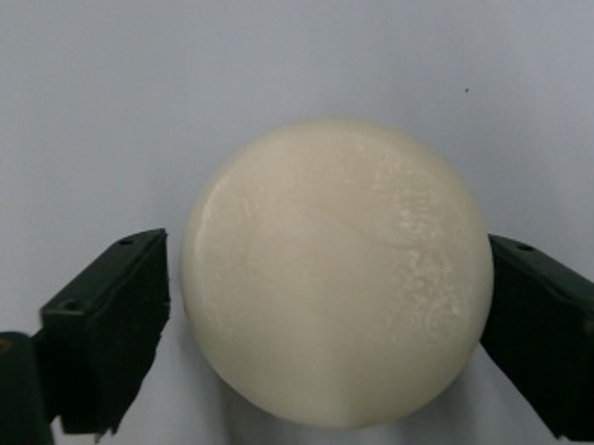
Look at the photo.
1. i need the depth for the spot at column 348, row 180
80 mm.
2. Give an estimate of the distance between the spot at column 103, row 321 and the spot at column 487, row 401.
98 mm.
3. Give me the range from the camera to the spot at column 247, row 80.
122 mm.
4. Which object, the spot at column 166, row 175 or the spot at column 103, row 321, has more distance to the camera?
The spot at column 166, row 175.
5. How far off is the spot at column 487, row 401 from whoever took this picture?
108 mm.
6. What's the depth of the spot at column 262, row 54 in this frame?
124 mm.
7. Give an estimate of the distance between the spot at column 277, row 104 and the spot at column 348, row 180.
52 mm.
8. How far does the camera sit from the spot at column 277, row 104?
121 mm.
